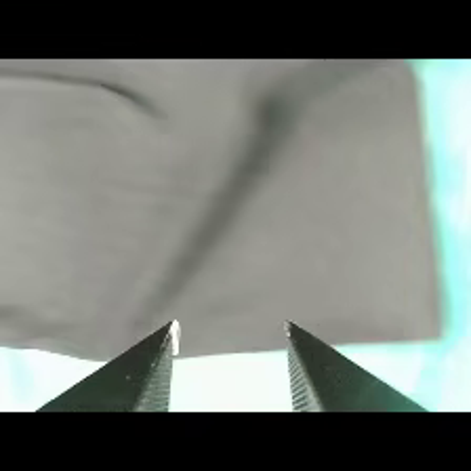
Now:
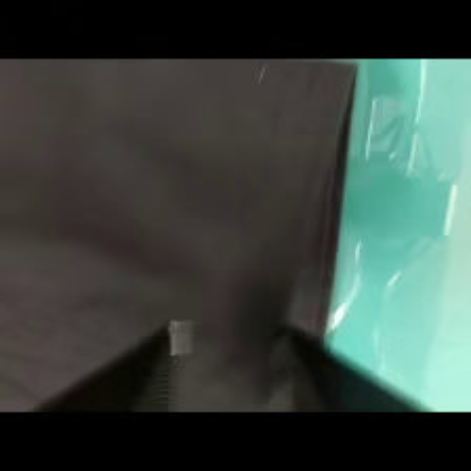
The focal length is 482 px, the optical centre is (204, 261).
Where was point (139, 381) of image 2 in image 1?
on the gripper
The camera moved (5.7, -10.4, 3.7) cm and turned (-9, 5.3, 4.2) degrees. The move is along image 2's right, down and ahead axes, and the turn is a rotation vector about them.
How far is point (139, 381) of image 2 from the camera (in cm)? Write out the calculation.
Same point in image 1: it moves with the camera, so can't triangulate
Estimated depth: about 11.8 cm
